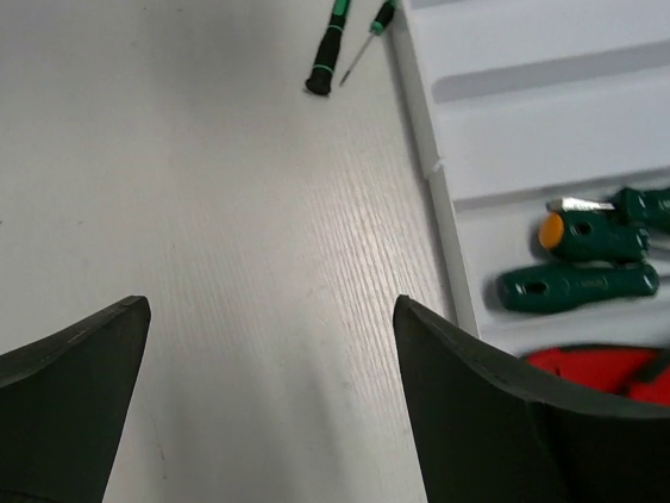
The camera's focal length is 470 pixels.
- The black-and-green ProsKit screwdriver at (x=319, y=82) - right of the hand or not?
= yes
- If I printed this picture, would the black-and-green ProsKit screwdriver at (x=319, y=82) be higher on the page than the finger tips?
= yes
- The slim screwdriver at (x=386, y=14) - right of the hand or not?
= yes
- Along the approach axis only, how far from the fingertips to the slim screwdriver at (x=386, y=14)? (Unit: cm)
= 27.2
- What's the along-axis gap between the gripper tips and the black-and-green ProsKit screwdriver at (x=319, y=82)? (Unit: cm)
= 22.0
